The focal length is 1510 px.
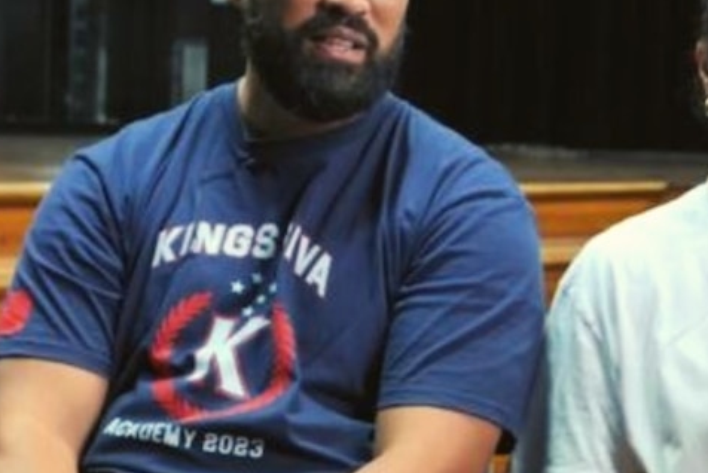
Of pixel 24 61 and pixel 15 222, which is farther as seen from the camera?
pixel 24 61

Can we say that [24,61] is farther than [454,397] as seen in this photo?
Yes

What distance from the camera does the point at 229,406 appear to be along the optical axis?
1.36 metres

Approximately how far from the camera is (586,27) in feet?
19.8

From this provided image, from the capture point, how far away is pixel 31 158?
4080 mm

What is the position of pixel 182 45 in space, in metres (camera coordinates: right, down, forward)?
(-0.71, -0.79, 6.24)

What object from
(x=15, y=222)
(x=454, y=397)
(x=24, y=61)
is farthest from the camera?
(x=24, y=61)

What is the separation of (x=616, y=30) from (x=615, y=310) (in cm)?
478

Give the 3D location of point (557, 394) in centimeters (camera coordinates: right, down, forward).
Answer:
(19, 14, 137)

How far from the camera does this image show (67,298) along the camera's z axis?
1.41 meters

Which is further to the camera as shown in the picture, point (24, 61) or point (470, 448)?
point (24, 61)

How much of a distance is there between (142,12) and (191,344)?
500cm

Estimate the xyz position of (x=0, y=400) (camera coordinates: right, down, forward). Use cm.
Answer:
(-32, 15, 139)

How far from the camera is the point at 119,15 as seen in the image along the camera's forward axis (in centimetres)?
621

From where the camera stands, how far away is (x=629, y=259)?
1.37 metres

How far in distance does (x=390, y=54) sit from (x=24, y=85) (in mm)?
4887

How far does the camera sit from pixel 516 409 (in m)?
1.34

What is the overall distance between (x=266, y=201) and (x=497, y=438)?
0.31 metres

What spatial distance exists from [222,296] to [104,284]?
0.12 meters

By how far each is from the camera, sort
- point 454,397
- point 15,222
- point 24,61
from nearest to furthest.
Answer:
point 454,397
point 15,222
point 24,61

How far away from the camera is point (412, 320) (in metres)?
1.34

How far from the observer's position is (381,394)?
4.39 ft

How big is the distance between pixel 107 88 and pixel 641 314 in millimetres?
5051
